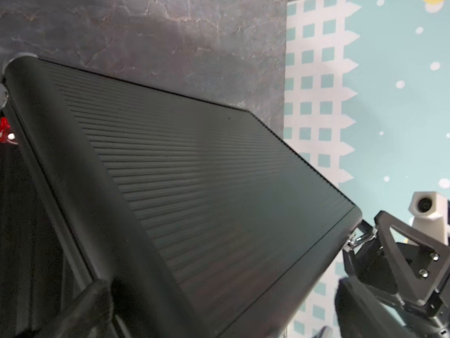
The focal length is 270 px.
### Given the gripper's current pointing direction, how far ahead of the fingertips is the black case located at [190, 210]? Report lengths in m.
0.048

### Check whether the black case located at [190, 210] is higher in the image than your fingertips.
yes

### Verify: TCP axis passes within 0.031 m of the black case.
yes

